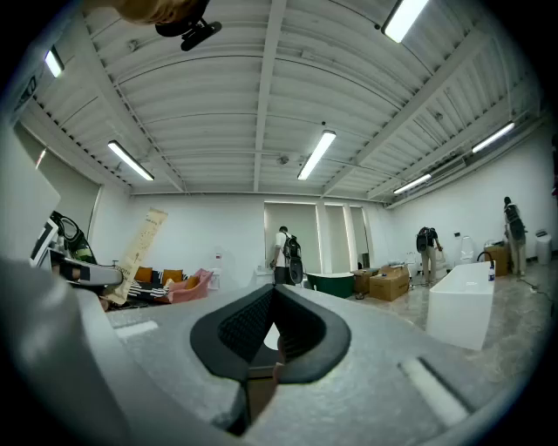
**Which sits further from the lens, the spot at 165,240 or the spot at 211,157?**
The spot at 165,240.

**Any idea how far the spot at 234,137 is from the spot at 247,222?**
1.94 m.

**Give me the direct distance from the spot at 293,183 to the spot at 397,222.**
4.23 m.

